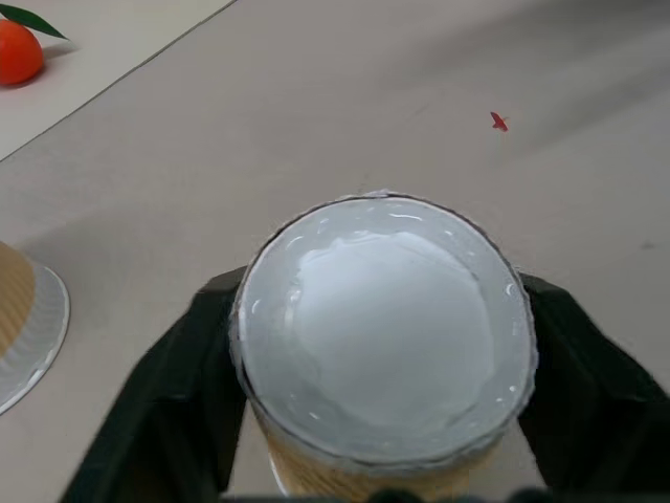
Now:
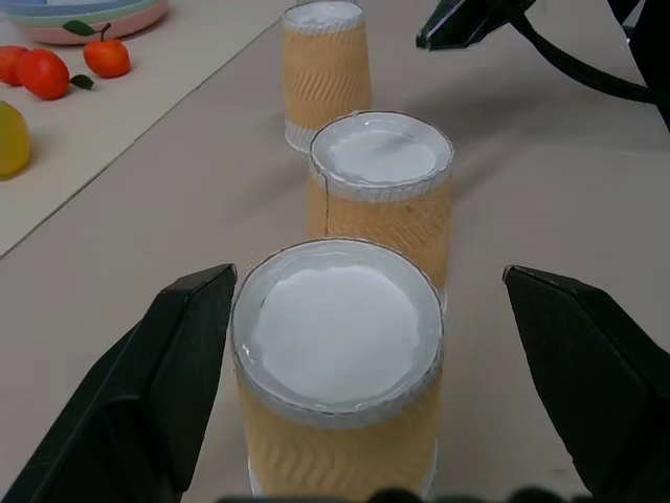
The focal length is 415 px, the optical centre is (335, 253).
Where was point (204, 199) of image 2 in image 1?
[347, 20]
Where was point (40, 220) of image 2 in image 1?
[203, 19]
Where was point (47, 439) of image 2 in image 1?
on the gripper
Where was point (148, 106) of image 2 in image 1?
out of view
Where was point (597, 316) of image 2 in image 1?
on the gripper
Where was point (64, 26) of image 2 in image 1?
out of view
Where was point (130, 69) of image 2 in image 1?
out of view
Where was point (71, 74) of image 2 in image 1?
out of view
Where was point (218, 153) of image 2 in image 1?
out of view
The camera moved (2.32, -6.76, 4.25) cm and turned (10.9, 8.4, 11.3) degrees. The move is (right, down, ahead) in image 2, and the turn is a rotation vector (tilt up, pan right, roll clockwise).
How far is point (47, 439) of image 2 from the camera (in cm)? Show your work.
In image 1: it moves with the camera, so can't triangulate
Estimated depth ≈ 5.6 cm
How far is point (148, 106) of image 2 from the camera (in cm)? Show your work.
In image 1: out of view, so can't triangulate
Estimated depth ≈ 37.4 cm
